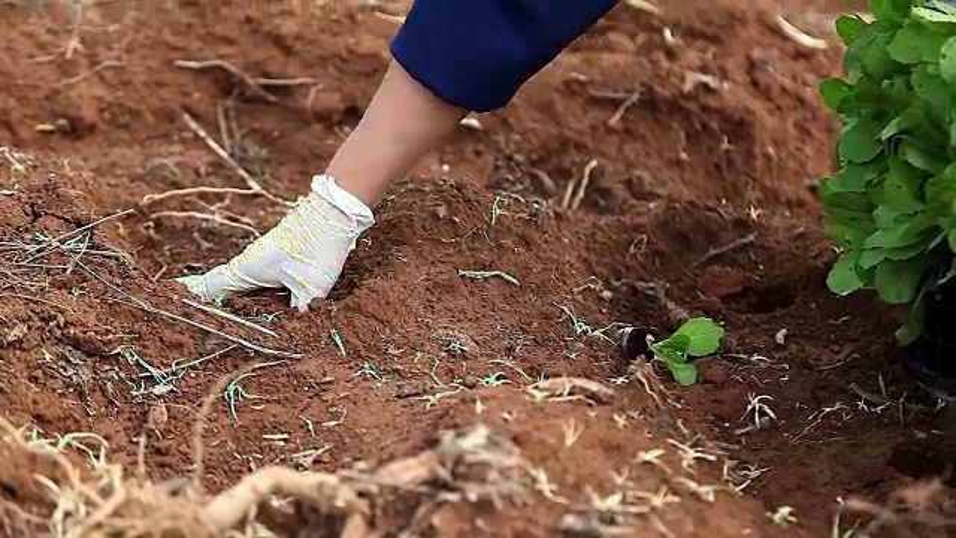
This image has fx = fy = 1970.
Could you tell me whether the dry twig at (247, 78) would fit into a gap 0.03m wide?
Yes
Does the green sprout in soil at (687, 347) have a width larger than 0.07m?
No
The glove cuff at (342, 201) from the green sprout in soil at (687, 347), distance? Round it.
Best guess: 0.3m.
